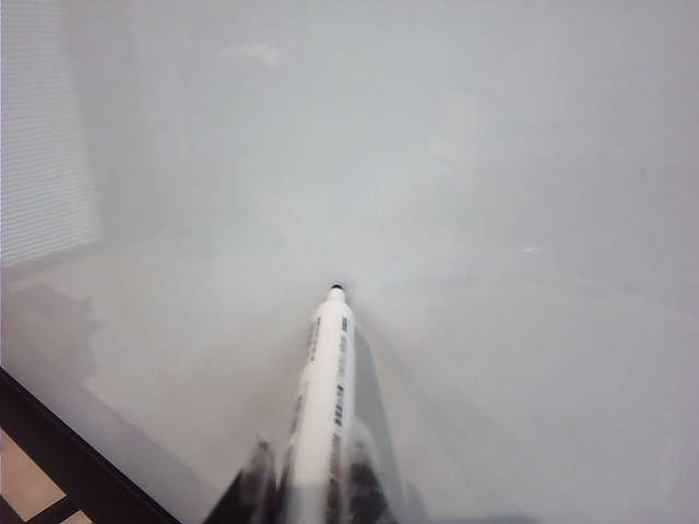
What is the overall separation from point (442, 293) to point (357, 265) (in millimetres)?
35

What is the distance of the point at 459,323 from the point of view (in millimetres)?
166

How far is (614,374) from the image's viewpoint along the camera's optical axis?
0.14m

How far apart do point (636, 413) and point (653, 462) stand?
0.01 meters

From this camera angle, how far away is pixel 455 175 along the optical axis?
15.0 cm

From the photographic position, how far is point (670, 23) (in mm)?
108

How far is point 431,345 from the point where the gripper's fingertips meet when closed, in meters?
0.09

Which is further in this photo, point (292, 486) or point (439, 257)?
point (439, 257)

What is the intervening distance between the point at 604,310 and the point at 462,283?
4.2 centimetres

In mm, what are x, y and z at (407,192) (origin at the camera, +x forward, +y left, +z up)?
(162, -17, 22)

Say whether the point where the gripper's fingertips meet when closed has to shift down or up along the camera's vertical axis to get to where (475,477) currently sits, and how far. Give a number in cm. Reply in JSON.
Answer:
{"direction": "down", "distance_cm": 4.2}

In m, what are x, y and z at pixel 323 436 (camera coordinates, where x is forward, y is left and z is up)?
(0.106, 0.007, -0.037)

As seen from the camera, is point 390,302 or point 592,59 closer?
point 592,59

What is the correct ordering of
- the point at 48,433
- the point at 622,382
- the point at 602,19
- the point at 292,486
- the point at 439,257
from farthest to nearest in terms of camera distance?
1. the point at 48,433
2. the point at 439,257
3. the point at 622,382
4. the point at 602,19
5. the point at 292,486

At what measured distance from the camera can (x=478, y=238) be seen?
15.2cm

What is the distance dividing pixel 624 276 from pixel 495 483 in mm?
91

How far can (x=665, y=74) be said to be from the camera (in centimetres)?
11.1

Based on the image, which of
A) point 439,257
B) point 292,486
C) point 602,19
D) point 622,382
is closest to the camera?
point 292,486

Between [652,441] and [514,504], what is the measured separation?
0.06 metres

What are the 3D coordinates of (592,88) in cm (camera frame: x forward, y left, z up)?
(12.1, -5.7, 4.2)

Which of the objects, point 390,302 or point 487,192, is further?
point 390,302

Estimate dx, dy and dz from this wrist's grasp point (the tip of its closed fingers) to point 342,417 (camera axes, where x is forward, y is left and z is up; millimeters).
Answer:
(18, -6, 1)

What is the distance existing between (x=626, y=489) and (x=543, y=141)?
104 millimetres

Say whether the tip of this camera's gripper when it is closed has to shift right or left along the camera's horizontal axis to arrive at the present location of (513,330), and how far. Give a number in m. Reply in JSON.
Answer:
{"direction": "right", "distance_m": 0.058}

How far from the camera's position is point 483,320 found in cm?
16.0

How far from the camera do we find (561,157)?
0.13 m

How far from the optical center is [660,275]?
0.12 metres
